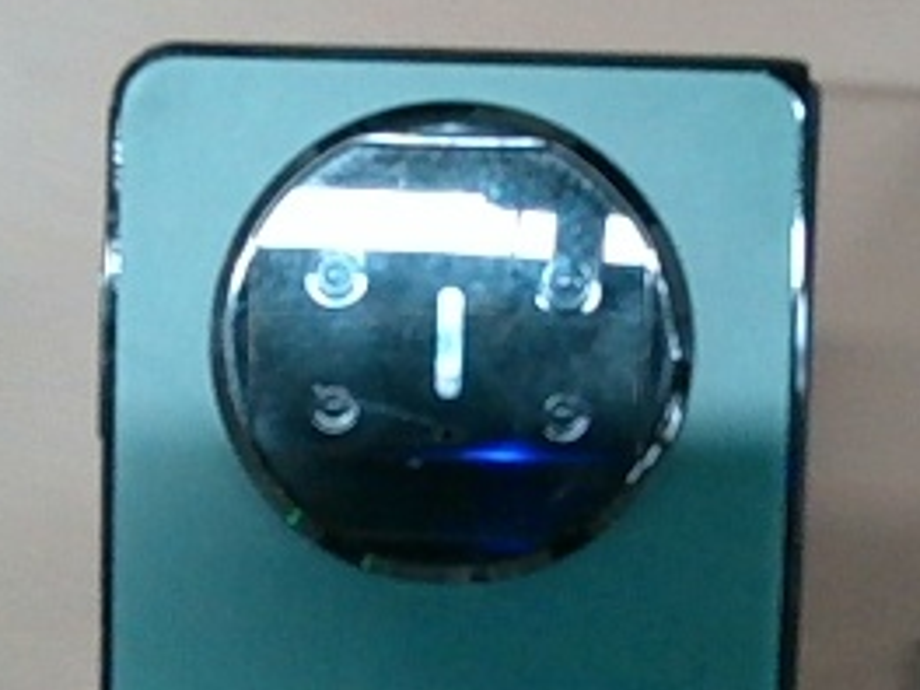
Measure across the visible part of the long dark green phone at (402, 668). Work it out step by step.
Actual size ≈ 6.9 cm
Edges: (106, 662), (788, 677)
Size in the image = √((788 - 106)² + (677 - 662)²) = 682 px
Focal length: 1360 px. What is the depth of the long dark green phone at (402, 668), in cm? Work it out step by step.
Distance from the camera = focal length · actual size / size in the image = 1360 · 6.9 / 682 = 13.8 cm
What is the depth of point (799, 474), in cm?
13.7
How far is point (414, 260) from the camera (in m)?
0.13
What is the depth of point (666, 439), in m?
0.13
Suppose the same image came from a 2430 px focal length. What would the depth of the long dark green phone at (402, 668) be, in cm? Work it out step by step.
Distance from the camera = focal length · actual size / size in the image = 2430 · 6.9 / 682 = 24.6 cm
